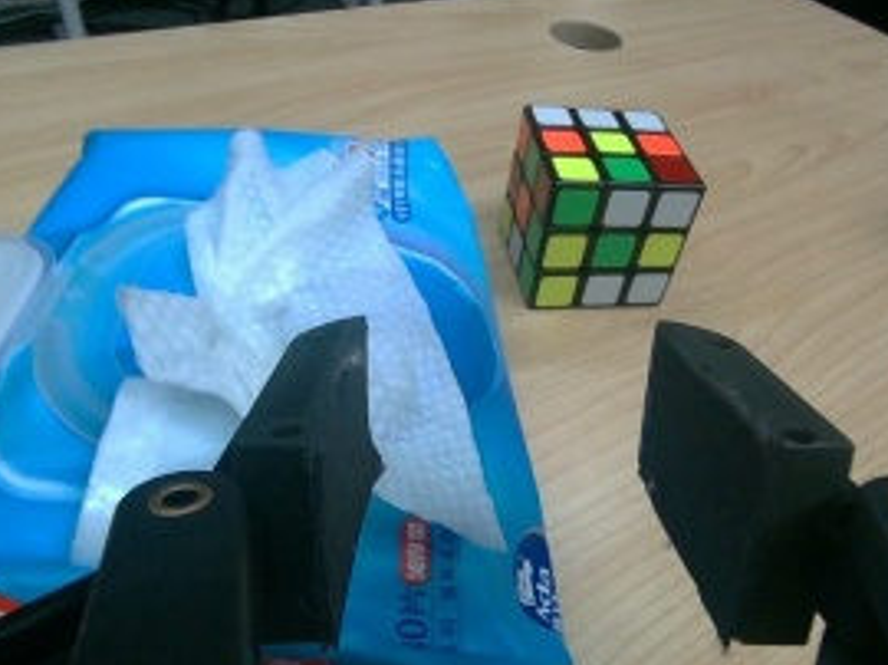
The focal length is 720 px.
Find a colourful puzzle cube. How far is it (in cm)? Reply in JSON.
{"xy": [606, 189], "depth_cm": 24.3}
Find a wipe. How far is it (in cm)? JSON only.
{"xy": [291, 251], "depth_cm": 17.9}
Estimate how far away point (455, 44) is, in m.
0.450
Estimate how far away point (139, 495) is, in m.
0.069
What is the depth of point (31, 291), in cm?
16.7
